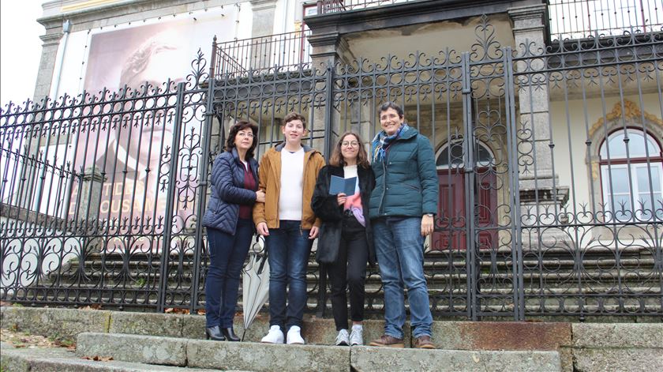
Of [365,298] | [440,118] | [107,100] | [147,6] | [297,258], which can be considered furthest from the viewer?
[147,6]

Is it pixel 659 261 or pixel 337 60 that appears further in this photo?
pixel 337 60

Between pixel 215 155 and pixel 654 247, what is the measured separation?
445 centimetres

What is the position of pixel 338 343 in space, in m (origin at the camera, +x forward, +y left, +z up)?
(4.25, -0.05, -1.22)

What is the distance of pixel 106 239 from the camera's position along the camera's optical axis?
5.99 meters

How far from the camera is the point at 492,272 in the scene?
5.01 m

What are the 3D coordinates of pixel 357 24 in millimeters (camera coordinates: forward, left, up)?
(10539, -508, 3091)

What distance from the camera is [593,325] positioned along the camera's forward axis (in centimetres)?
419

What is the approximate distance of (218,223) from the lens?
4469 millimetres

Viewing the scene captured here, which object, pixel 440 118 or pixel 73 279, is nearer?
pixel 73 279

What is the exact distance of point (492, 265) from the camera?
5008 mm

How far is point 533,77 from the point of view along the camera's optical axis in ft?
28.7

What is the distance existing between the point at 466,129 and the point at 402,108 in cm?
67

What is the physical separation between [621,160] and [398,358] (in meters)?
9.36

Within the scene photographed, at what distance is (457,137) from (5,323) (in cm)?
509

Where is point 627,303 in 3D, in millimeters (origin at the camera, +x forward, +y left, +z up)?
(4941, -2661, -1059)

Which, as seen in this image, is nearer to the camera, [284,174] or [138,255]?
[284,174]

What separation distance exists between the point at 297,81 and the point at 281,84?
0.75m

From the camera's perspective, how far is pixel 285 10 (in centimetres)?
1472

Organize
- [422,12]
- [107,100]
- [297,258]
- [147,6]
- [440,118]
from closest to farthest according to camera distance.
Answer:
[297,258] < [107,100] < [422,12] < [440,118] < [147,6]

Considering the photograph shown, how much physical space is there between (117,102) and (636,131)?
10.2 m

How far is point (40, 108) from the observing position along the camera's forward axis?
7.09 meters

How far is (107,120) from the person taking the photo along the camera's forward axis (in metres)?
6.60
